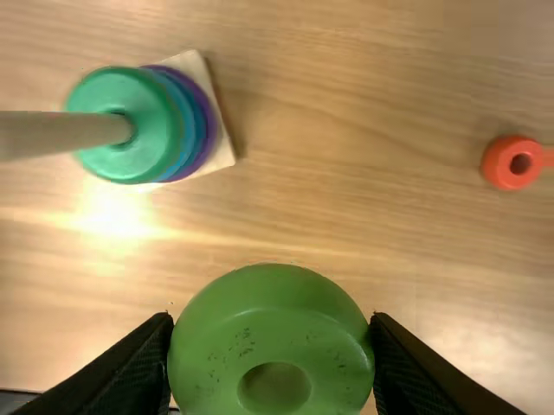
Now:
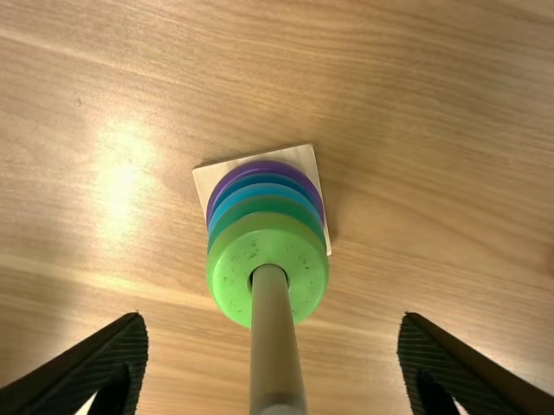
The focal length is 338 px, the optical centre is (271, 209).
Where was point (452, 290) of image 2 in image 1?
[376, 195]
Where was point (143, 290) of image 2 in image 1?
[68, 222]
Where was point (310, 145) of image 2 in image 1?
[196, 51]
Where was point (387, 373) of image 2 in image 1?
hidden
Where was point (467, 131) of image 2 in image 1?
[361, 23]
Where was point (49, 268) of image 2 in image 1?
out of view
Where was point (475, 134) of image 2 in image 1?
[369, 25]
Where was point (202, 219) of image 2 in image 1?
hidden
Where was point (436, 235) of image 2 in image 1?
[349, 137]
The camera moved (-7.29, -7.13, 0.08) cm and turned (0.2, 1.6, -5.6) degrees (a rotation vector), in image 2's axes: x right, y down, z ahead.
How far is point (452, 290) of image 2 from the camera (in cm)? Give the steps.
Same point in image 1: (376, 195)
Lens distortion: small
Corrected for the turn = (376, 195) rotated by (-0.2, -1.6, 5.6) degrees = (367, 206)
Parallax in x = 367 - 452 = -85 px
Pixels from centre = 367 - 271 = 96 px
Depth = (focal length * move right - pixels from centre * move ahead) / parallax = (338 * (-7.29) - 96 * 0.08) / (-85) = (-2464.02 - 7.68) / (-85) = -2471.7 / (-85) = 29.1 cm
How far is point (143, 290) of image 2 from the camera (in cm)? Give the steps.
Same point in image 1: (68, 222)
Lens distortion: small
Corrected for the turn = (68, 222) rotated by (-0.2, -1.6, 5.6) degrees = (55, 203)
Parallax in x = 55 - 143 = -88 px
Pixels from centre = 55 - 271 = -216 px
Depth = (focal length * move right - pixels from centre * move ahead) / parallax = (338 * (-7.29) - (-216) * 0.08) / (-88) = (-2464.02 - (-17.28)) / (-88) = -2446.74 / (-88) = 27.8 cm
